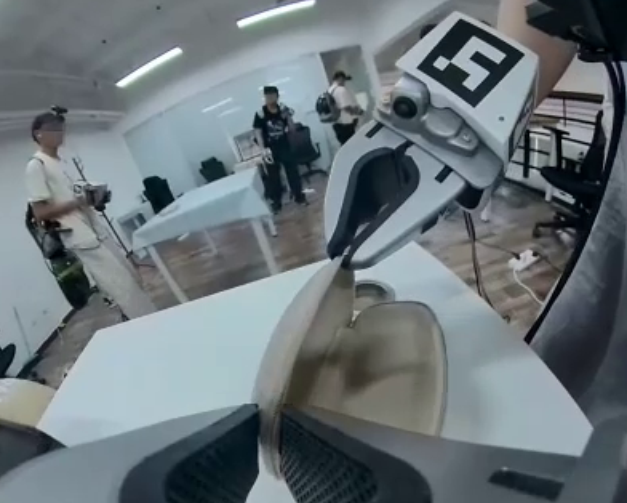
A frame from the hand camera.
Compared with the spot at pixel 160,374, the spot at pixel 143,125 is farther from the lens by 365 centimeters.
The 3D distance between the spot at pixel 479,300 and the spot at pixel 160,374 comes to 36 centimeters.
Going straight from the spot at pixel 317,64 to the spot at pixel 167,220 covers 448 centimeters.
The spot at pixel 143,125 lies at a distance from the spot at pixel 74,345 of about 428 centimeters.
